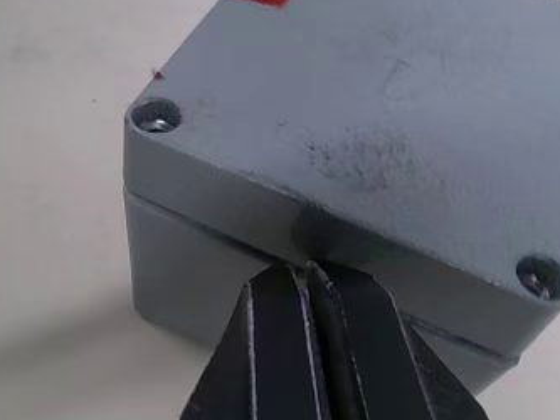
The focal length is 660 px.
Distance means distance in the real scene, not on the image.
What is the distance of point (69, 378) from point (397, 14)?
0.305ft

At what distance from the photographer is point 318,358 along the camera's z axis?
0.074m

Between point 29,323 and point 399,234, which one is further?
point 29,323

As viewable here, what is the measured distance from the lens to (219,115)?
0.327 feet

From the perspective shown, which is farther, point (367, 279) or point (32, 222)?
point (32, 222)

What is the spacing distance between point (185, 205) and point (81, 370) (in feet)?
0.155

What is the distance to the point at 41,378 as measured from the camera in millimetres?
124

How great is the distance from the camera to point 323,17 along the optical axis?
11.9 cm

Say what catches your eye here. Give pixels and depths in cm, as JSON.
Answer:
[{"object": "grey lid", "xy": [385, 91], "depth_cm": 10.9}, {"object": "grey box", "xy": [216, 251], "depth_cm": 10.7}]

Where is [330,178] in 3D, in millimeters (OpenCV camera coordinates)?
(7, -4, 95)

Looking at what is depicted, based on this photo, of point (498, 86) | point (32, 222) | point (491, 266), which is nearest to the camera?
point (491, 266)

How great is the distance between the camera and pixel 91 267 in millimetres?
140

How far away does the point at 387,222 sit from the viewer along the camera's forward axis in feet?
0.302

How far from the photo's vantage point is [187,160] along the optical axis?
0.311ft

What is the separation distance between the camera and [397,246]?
0.091 m

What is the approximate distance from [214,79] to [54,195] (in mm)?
64

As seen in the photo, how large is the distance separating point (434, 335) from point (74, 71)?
121 millimetres

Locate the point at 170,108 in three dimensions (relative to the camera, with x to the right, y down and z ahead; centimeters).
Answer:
(-1.6, -1.5, 9.9)
